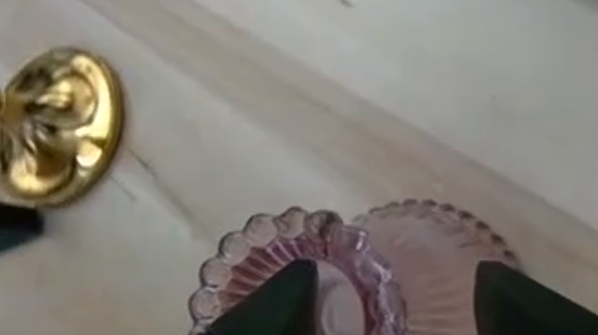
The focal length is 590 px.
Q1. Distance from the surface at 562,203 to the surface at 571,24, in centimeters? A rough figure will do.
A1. 6cm

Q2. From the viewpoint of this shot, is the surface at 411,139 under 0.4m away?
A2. yep

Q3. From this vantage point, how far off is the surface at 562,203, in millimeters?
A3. 177mm

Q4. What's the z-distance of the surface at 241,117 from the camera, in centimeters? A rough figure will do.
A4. 23cm

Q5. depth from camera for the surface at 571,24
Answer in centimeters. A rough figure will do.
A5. 18cm

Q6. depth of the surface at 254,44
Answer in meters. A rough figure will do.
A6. 0.23m

